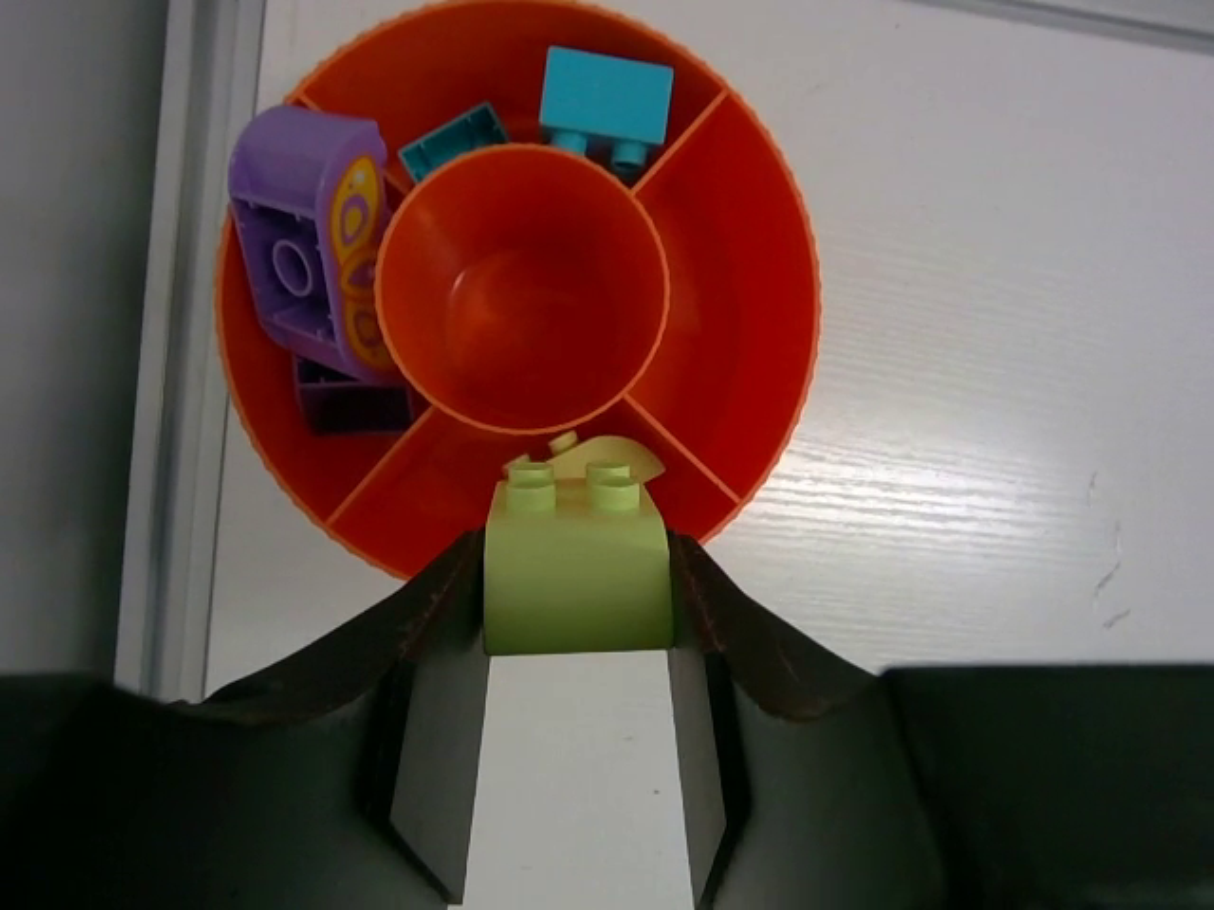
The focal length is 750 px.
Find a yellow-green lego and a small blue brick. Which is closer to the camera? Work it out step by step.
Yellow-green lego: pixel (575, 548), depth ≈ 13.0 cm
Small blue brick: pixel (600, 95), depth ≈ 18.3 cm
Depths: 13.0 < 18.3
Closer to the camera: yellow-green lego
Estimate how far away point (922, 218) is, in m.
0.29
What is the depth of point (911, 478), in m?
0.29
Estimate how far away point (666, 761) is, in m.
0.29
